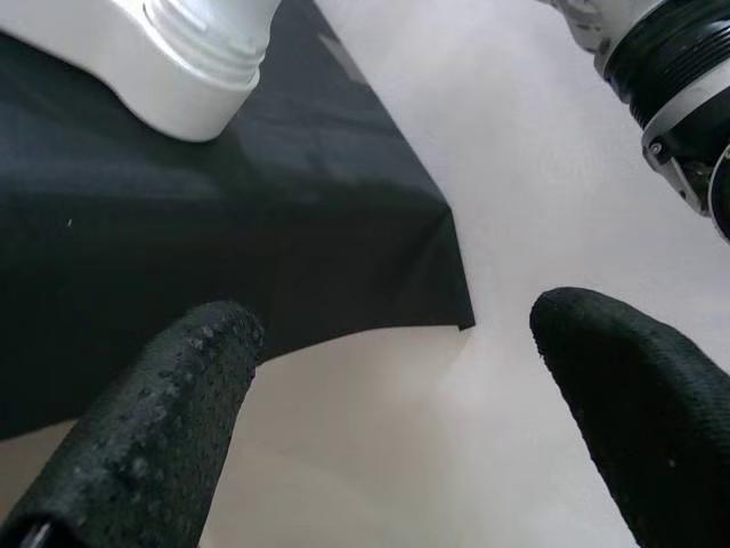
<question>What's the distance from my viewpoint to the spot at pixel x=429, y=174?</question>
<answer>503 millimetres</answer>
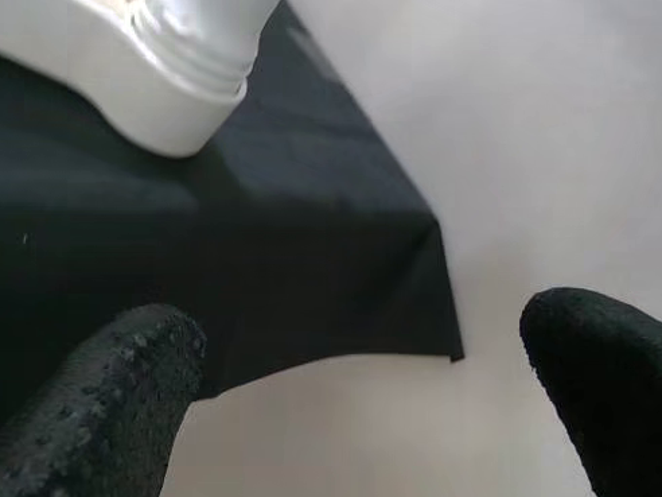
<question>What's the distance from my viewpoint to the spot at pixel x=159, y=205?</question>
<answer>222 millimetres</answer>
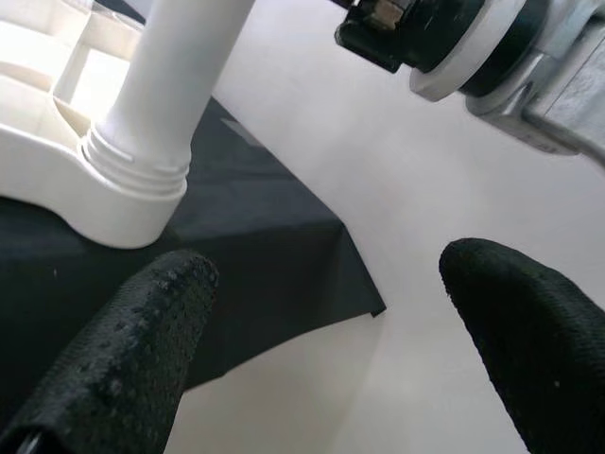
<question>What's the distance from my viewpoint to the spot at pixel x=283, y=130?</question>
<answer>542 millimetres</answer>
